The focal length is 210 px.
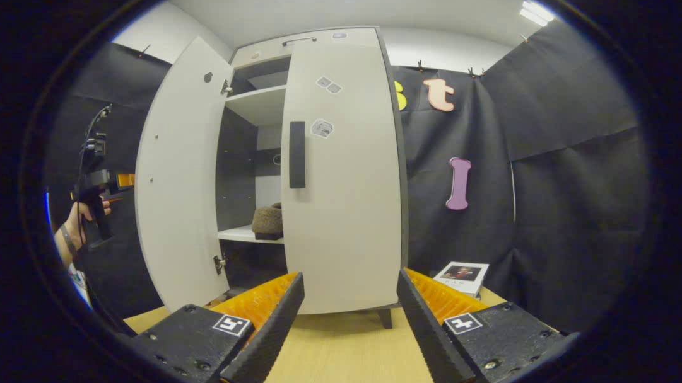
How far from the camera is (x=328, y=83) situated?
1.463ft

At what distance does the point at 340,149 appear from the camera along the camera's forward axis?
1.450 feet

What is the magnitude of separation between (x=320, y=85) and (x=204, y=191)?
42.8cm

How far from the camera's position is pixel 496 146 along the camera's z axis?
83.1cm

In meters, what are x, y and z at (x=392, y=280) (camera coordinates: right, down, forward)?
(0.124, 0.243, 0.433)

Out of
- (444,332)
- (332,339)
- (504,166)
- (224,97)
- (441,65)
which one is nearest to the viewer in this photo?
(444,332)

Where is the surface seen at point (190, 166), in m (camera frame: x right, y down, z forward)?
(-0.363, -0.069, 0.381)

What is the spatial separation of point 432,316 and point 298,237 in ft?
1.22

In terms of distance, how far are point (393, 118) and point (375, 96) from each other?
8.2cm

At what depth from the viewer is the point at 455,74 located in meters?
0.91

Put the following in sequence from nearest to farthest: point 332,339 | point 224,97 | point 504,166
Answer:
point 332,339 < point 224,97 < point 504,166

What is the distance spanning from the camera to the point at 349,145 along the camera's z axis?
0.44 m

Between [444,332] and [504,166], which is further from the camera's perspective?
[504,166]

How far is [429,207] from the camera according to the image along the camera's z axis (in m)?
0.91

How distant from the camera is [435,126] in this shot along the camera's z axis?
3.003 feet

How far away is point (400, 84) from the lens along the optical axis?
988 millimetres

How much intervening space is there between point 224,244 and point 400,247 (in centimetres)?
48.9

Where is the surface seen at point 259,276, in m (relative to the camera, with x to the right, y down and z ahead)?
(-0.285, 0.334, 0.601)

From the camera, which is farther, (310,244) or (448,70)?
(448,70)

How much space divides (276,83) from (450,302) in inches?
33.05

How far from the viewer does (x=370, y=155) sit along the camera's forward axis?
1.454 feet

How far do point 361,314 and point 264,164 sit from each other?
72.2cm

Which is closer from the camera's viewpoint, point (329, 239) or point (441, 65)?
point (329, 239)
